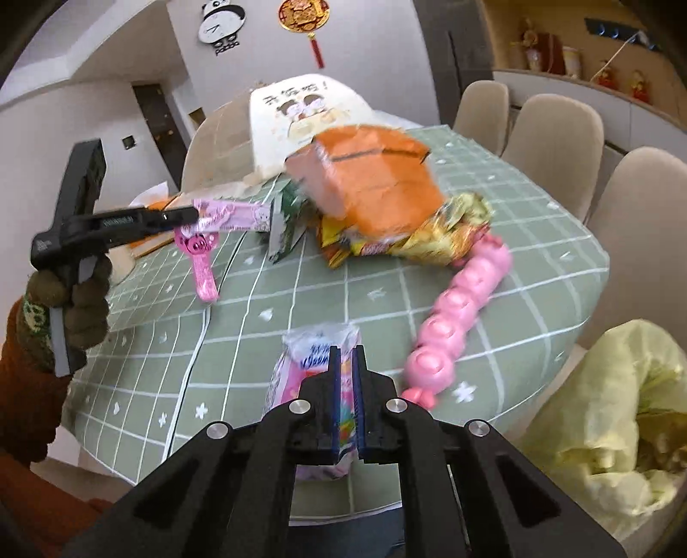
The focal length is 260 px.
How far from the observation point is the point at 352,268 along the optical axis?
0.836 ft

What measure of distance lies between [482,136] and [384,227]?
4.081 feet

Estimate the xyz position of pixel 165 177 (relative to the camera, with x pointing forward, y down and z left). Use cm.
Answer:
(277.0, -151.2, 241.3)

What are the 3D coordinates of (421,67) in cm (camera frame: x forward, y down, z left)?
(144.7, -170.0, -59.5)

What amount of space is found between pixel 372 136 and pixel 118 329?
43.2cm

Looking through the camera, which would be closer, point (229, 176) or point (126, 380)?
point (126, 380)

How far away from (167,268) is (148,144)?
3.520 metres

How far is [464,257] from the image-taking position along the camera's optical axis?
19.7cm

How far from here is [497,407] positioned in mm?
136

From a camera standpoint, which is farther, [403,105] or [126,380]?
[403,105]

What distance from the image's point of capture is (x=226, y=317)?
0.249 metres

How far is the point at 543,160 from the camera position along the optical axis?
63.0cm

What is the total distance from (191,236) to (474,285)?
25.6 centimetres

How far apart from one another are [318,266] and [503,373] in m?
0.197

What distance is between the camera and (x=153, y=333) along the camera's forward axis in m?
0.263

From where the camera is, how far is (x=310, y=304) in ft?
0.770

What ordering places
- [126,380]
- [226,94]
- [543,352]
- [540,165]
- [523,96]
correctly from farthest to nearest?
[226,94] → [523,96] → [540,165] → [126,380] → [543,352]

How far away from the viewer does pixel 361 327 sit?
203mm

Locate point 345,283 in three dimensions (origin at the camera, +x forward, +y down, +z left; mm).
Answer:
(242, -5, -2)

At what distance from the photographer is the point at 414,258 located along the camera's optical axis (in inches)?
8.06

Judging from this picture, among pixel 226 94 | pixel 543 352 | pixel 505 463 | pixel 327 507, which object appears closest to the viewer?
pixel 505 463

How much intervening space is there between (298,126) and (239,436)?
609 mm

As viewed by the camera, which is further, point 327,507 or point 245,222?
point 245,222
